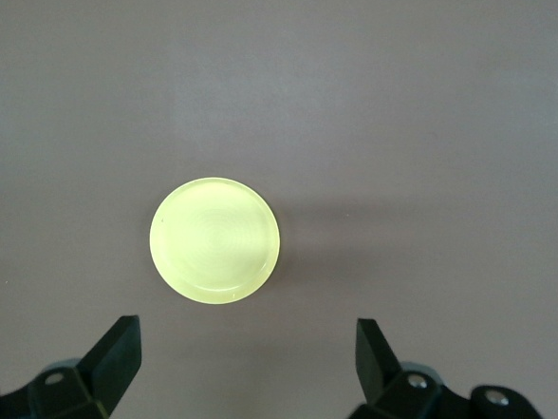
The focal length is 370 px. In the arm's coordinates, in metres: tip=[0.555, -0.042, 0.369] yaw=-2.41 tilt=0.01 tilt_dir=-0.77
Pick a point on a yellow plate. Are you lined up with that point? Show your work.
Yellow plate: pixel (214, 234)
Spot straight below the gripper: (266, 208)
Error right in the image ≈ -0.075 m
Error up in the image ≈ -0.039 m
Image right, in the arm's axes = (cos(yaw), sin(yaw)) = (cos(-2.41), sin(-2.41)) = (-0.744, -0.668)
Image up, in the arm's axes = (-sin(yaw), cos(yaw)) = (0.668, -0.744)
Move = error right * image right + error up * image up = -0.075 * (-0.744, -0.668) + (-0.039) * (0.668, -0.744) = (0.030, 0.079) m
New position = tip + move = (0.555, -0.042) + (0.030, 0.079) = (0.585, 0.037) m
Length of the move = sqrt(0.030^2 + 0.079^2) = 0.085 m
Lined up (within 0.02 m)? 0.085 >= 0.02, so no
